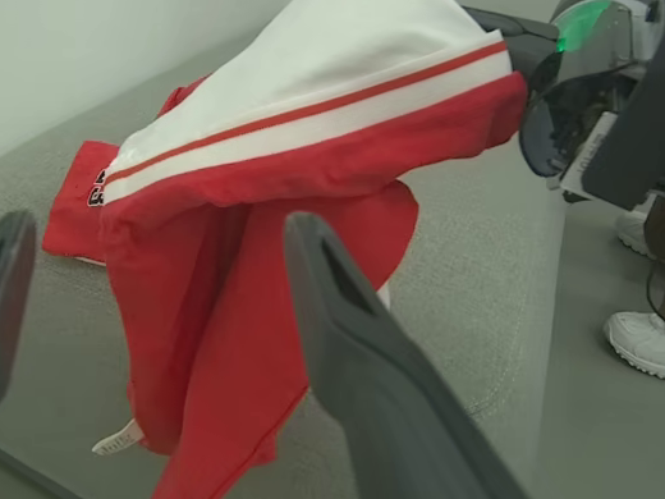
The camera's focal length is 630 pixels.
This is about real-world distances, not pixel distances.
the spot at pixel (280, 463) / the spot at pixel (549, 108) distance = 29.0 centimeters.
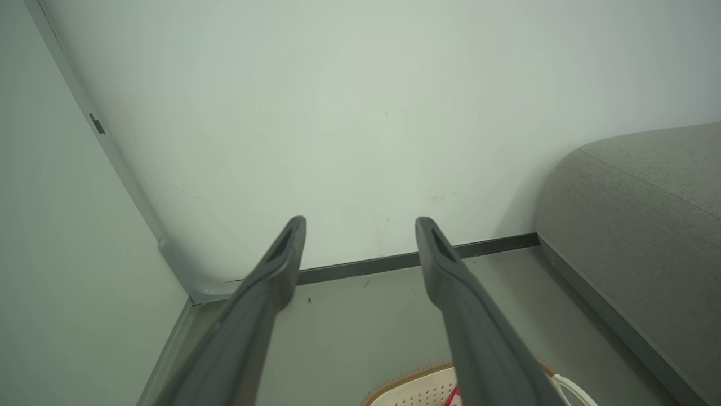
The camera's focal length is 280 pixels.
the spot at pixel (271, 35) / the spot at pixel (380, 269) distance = 58.2 centimeters.
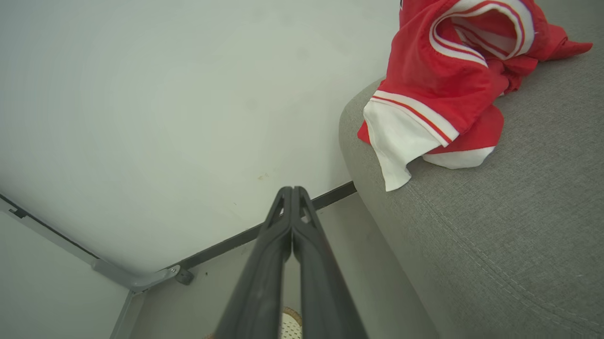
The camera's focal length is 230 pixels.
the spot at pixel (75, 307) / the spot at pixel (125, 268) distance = 19.0 centimeters.
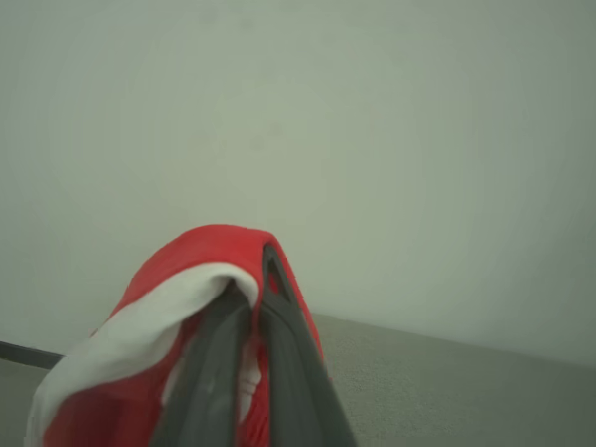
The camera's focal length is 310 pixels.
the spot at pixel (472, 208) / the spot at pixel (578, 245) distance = 22.2 centimeters.
